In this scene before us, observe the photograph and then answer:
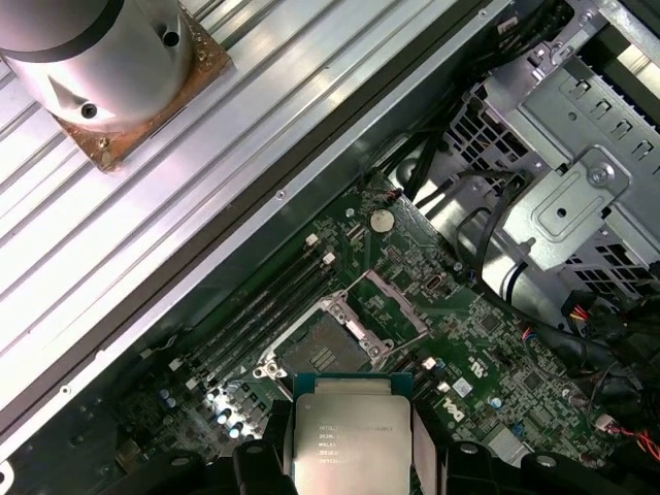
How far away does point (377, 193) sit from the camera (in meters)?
0.34

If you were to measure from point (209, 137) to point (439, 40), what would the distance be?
242 mm

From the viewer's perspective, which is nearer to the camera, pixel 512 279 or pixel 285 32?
pixel 512 279

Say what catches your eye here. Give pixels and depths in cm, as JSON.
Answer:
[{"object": "cpu", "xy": [351, 432], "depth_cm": 14.4}]

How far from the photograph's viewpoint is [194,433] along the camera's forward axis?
0.33 meters

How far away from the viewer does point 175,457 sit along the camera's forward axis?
0.10 metres

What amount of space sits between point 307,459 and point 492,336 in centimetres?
24.0

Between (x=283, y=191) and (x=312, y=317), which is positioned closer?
(x=283, y=191)

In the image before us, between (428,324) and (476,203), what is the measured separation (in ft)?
0.38

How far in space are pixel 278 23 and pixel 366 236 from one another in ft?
0.74

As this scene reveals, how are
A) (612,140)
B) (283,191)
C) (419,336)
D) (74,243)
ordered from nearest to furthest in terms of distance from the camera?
(283,191) → (612,140) → (419,336) → (74,243)

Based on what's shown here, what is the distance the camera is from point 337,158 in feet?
0.67

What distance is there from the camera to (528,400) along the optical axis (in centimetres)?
33.1

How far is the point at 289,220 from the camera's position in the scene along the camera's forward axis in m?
0.29

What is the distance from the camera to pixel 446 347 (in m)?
0.34

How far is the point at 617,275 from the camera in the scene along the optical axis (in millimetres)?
296

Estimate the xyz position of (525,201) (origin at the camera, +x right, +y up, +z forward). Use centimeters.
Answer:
(12.6, 3.3, 26.3)

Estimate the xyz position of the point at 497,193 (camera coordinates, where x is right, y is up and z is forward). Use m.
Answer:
(0.144, 0.051, 0.351)
